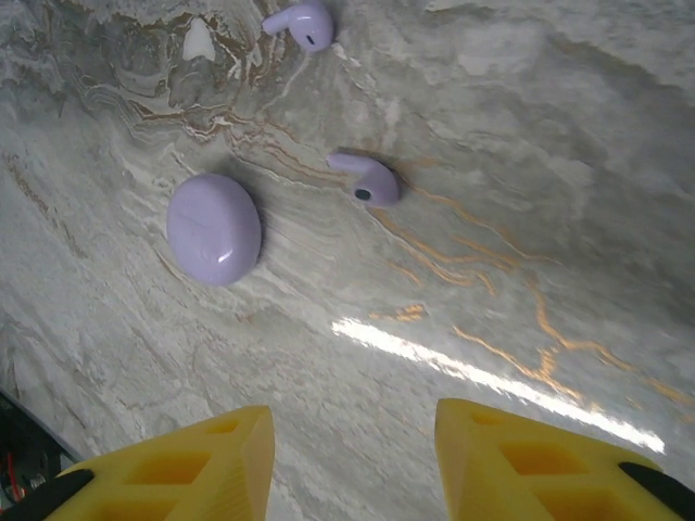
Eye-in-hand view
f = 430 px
Input: Pulling the round lilac charging case at pixel [213, 223] toward the side edge of the photo it's closest to: left or right?
Output: left
Input: If you stood in front of the camera, facing it, which way, left or right, would you turn your head to look straight at the round lilac charging case at pixel [213, 223]?
Output: right
